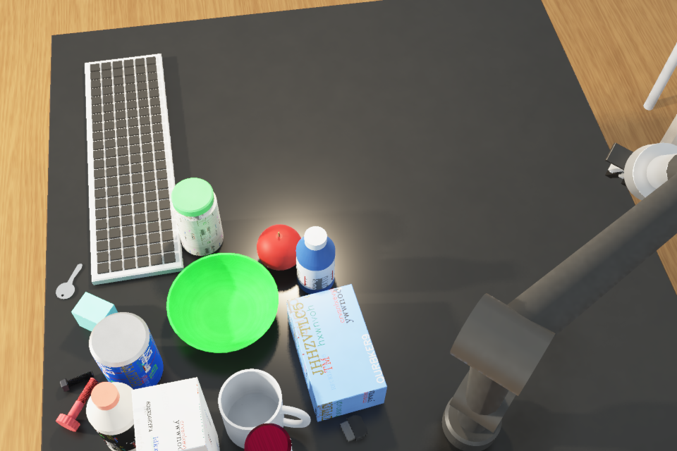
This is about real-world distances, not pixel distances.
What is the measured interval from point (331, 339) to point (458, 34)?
2.207ft

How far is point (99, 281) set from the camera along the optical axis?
1.114 m

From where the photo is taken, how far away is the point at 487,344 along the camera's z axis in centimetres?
58.2

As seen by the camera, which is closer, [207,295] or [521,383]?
[521,383]

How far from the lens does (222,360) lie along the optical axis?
106.4 centimetres

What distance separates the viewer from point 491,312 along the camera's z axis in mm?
590

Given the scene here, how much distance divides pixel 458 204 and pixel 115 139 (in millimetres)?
556

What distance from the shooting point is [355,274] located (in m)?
1.141

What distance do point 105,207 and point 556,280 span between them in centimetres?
76.6

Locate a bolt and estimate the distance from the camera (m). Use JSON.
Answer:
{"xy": [77, 408], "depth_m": 1.004}

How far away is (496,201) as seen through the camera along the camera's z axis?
121.6cm

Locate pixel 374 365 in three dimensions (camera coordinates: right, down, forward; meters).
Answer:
(0.047, 0.180, 1.000)

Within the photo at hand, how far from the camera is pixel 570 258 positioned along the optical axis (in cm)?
65.2

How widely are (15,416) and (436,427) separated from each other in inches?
44.26

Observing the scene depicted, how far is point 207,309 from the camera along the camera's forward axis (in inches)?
43.33

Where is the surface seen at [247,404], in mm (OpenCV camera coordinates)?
(-120, 236, 1028)

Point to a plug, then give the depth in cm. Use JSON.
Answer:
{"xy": [354, 428], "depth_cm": 100.8}

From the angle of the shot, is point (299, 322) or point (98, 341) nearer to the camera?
point (98, 341)

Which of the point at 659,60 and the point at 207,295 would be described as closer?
the point at 207,295
